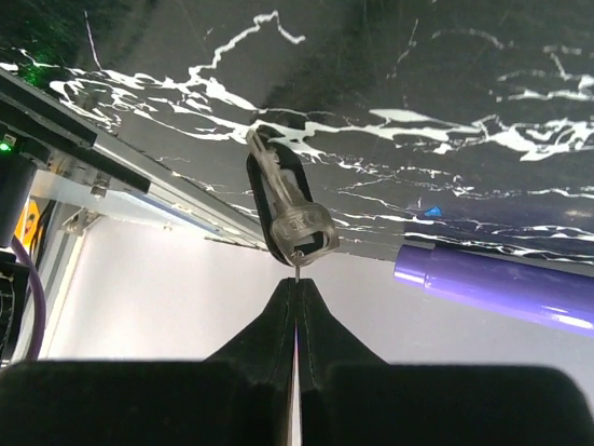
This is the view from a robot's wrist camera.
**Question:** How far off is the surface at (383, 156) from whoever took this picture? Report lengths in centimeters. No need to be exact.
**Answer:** approximately 15 centimeters

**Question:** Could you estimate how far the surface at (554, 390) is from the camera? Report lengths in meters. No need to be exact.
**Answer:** approximately 0.03 meters

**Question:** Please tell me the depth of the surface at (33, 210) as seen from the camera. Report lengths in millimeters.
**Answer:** approximately 549 millimeters

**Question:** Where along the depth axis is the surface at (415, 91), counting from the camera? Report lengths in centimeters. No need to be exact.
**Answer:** approximately 11 centimeters

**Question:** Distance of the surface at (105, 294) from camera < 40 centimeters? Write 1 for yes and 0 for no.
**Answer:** 0

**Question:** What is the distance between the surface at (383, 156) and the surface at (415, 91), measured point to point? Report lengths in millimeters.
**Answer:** approximately 46 millimeters

